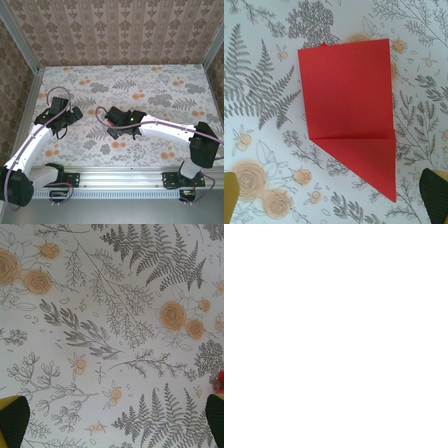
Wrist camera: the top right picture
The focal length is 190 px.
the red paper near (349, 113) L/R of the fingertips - right
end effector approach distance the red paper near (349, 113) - 0.12 meters
